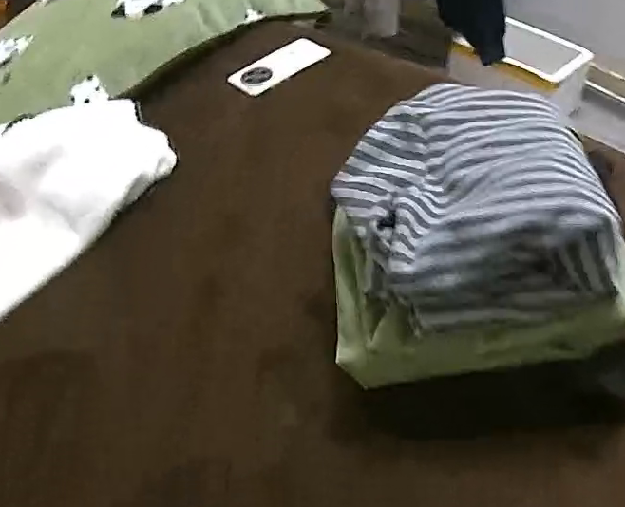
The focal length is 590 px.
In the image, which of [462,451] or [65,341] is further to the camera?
[65,341]

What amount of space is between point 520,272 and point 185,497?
364 mm

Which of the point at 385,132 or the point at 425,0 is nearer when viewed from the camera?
the point at 385,132

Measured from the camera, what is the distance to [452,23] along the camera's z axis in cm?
140.1

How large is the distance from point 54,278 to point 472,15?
1135mm

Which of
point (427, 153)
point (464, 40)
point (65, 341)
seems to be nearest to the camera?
point (427, 153)

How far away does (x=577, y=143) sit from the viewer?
0.531 m

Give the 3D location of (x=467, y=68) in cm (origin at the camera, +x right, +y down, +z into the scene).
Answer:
(40.0, -52.6, 153.1)

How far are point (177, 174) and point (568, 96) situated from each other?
1124mm

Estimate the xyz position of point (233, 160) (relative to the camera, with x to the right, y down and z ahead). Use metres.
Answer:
(-0.114, -0.132, 0.813)

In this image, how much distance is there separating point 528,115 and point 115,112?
559 millimetres

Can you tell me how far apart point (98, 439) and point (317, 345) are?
0.253m

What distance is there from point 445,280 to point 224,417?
0.261 m

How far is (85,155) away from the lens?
2.469ft

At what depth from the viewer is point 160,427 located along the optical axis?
1.834 ft

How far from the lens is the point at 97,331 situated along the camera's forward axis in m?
0.646

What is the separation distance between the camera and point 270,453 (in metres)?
0.528

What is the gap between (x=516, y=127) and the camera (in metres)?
0.526

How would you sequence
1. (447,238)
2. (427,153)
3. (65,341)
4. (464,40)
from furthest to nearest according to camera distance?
1. (464,40)
2. (65,341)
3. (427,153)
4. (447,238)

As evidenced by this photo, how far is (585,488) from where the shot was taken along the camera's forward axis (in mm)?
461

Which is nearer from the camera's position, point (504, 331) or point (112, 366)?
point (504, 331)

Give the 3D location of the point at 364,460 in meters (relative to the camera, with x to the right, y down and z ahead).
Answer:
(0.045, 0.189, 0.512)

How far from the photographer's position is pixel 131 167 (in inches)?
29.83
